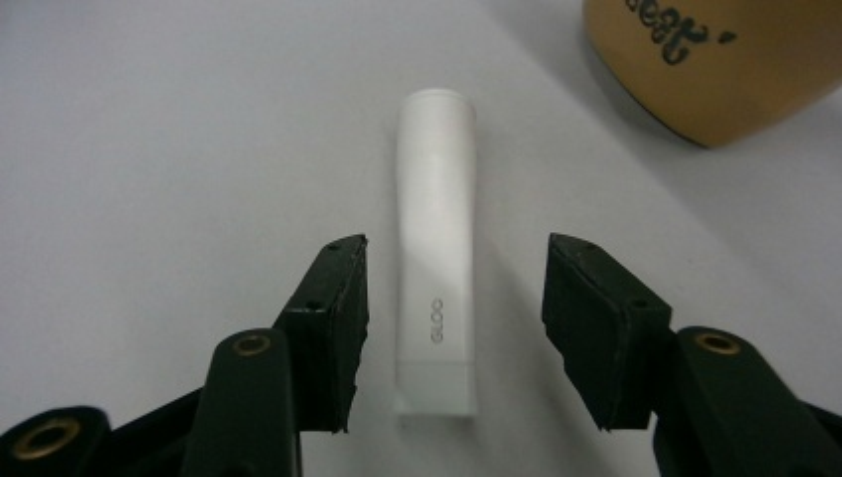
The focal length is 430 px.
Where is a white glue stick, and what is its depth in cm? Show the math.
Pixel: (437, 150)
Opposite edges: (435, 90), (435, 412)
Size in pixels = 412 - 90 = 322 px
Real size: about 9.7 cm
Distance from the camera = focal length * real size / size in pixels = 430 * 9.7 / 322 = 13.0 cm
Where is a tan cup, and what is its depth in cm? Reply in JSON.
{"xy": [723, 64], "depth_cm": 11.0}
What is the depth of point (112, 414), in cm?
12.0
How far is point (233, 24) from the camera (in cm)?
17.3
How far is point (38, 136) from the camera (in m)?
0.158
